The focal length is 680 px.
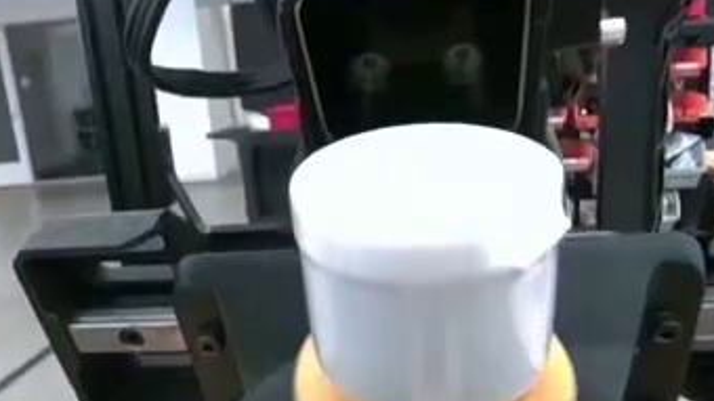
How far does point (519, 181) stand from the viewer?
0.217 feet

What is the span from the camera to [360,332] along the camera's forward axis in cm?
6.4

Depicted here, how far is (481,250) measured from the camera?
60 mm

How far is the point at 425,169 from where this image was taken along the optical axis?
0.069 metres

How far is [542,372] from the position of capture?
73 millimetres

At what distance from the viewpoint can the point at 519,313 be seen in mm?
64

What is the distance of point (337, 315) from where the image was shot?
65mm

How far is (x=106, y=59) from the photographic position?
48.4 centimetres
